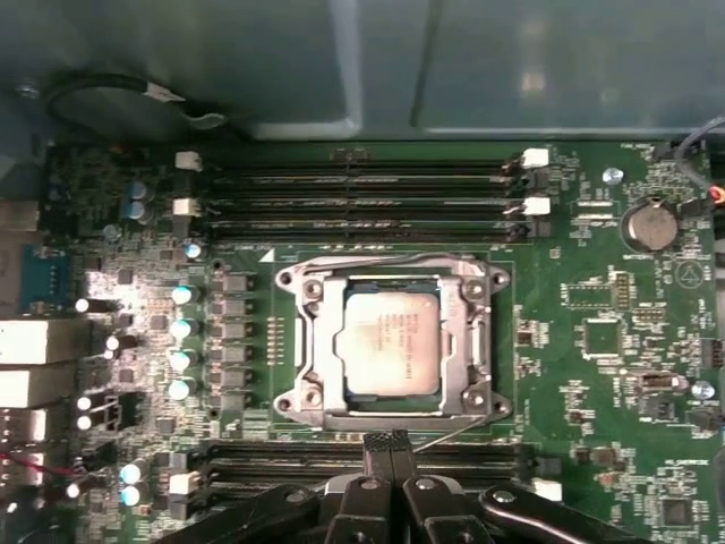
- The green motherboard near 600,285 vs the spot at 167,26, which is nearer the lens? Reply in plain English.
- Looking at the green motherboard near 600,285 and the spot at 167,26, what sits nearer the lens is the spot at 167,26.
- Next, the distance between the green motherboard near 600,285 and the socket near 391,341. A rough figure will do. Reply in plain English.
- The direct distance between the green motherboard near 600,285 and the socket near 391,341 works out to 10cm.
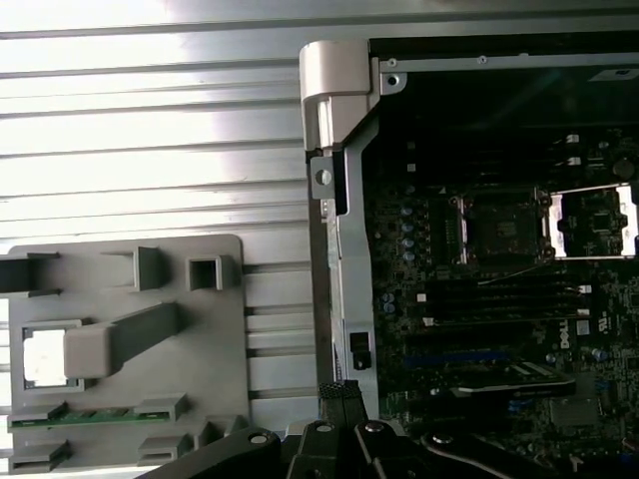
- Next, the distance between the spot at 130,310 and the green circuit strip near 80,415. A rough figure will do. Reply in plain English.
- The direct distance between the spot at 130,310 and the green circuit strip near 80,415 works out to 10cm.
